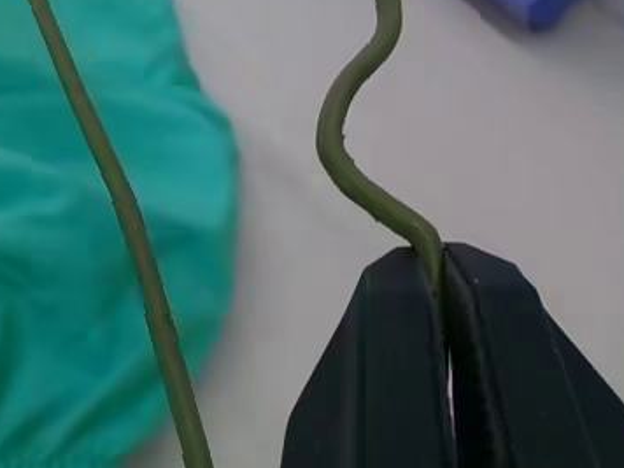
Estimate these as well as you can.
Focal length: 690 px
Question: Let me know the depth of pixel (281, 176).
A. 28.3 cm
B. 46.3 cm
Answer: A

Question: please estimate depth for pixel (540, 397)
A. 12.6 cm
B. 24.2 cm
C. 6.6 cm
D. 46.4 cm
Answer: C

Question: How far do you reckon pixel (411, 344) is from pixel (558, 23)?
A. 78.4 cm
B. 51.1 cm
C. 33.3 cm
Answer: B

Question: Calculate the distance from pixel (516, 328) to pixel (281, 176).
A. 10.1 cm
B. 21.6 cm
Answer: B

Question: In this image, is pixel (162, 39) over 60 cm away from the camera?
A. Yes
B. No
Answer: B

